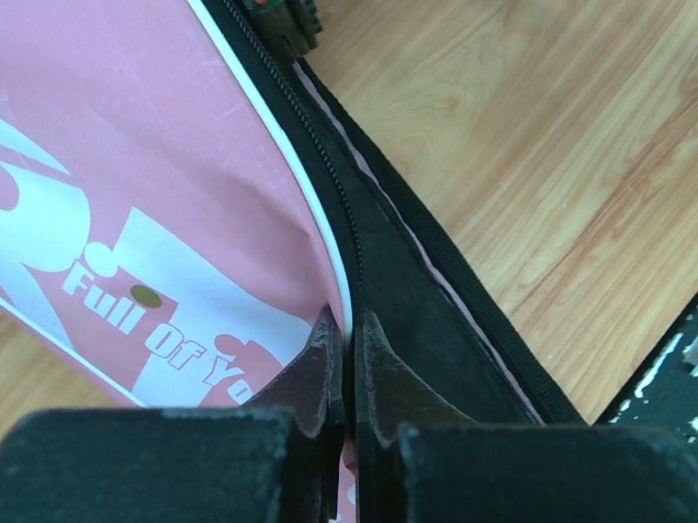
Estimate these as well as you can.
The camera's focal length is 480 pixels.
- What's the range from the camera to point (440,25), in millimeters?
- roughly 277 mm
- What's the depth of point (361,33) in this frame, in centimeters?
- roughly 27.5 cm
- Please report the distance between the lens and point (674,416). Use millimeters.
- roughly 244 mm
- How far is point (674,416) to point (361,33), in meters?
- roughly 0.272 m
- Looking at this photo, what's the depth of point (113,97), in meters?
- roughly 0.169 m
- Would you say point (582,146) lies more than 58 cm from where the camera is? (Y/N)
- N
